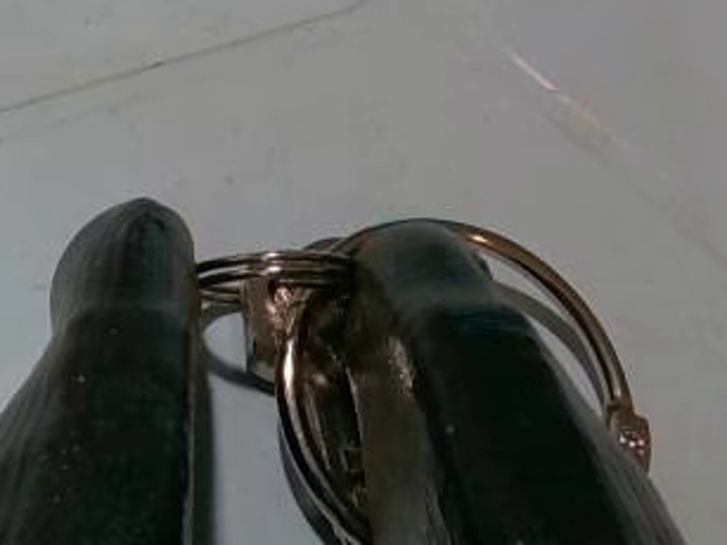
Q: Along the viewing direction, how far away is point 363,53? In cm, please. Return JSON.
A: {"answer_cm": 14.2}
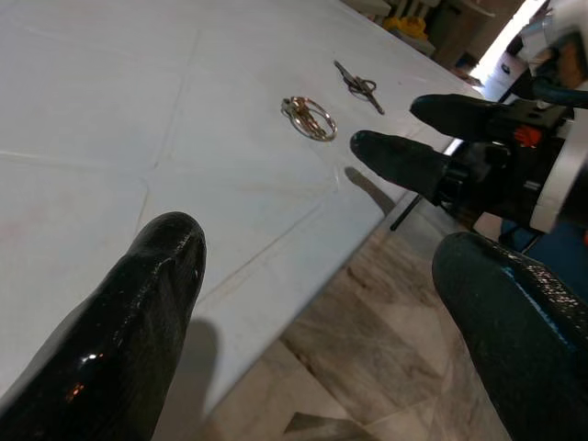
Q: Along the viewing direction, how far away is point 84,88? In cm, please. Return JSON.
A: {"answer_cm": 20.7}
